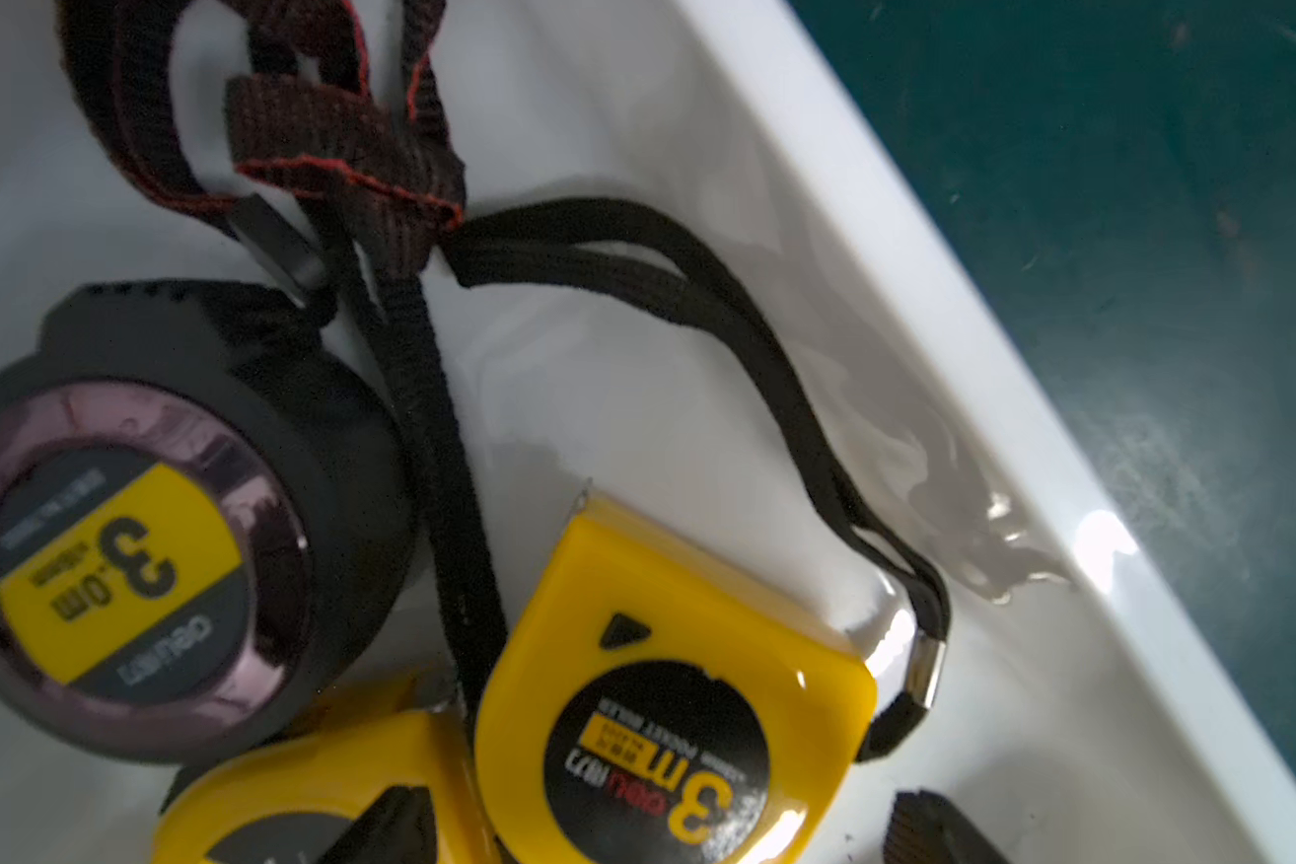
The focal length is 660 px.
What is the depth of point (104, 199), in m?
0.106
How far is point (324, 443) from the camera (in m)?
0.093
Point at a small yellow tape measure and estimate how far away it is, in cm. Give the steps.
Location: (677, 702)
Opposite edges: (504, 653), (816, 824)
Size in the image = sqrt((816 - 504)^2 + (824 - 653)^2) = 356 px
Actual size: about 5.6 cm
Depth = focal length * actual size / size in the image = 660 * 5.6 / 356 = 10.4 cm
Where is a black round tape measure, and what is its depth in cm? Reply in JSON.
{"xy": [144, 534], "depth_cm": 8.6}
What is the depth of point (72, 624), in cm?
8.9
